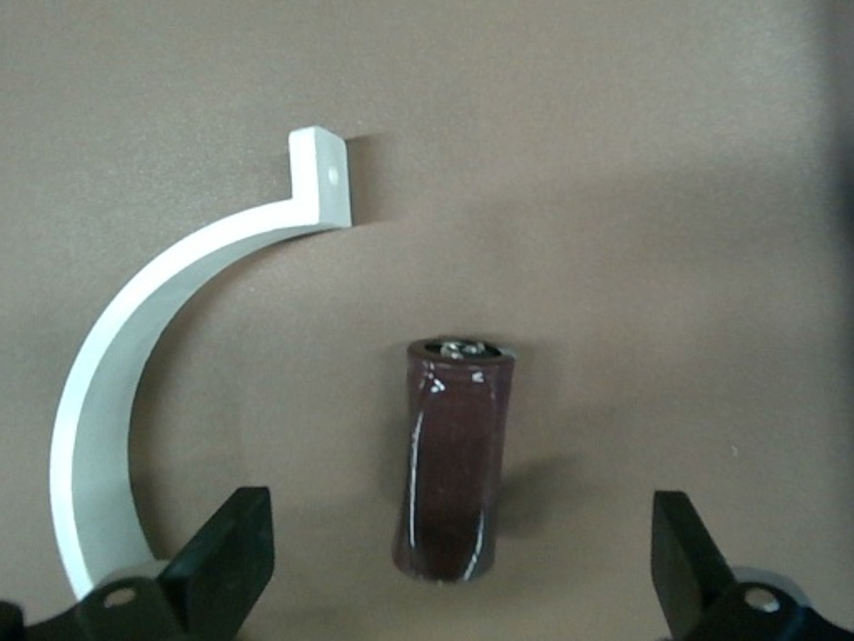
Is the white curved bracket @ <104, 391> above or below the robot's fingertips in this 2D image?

The white curved bracket @ <104, 391> appears above the robot's fingertips in the 2D image.

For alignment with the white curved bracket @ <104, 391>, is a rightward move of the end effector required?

No.

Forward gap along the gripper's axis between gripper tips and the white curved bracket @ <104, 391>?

The white curved bracket @ <104, 391>: 1.9 centimetres.

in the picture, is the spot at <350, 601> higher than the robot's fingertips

No.

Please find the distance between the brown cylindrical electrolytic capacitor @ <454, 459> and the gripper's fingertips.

I estimate 1.6 centimetres.

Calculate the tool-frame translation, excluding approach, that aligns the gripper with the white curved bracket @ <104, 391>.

Move 10.2 centimetres left and 3.0 centimetres up.

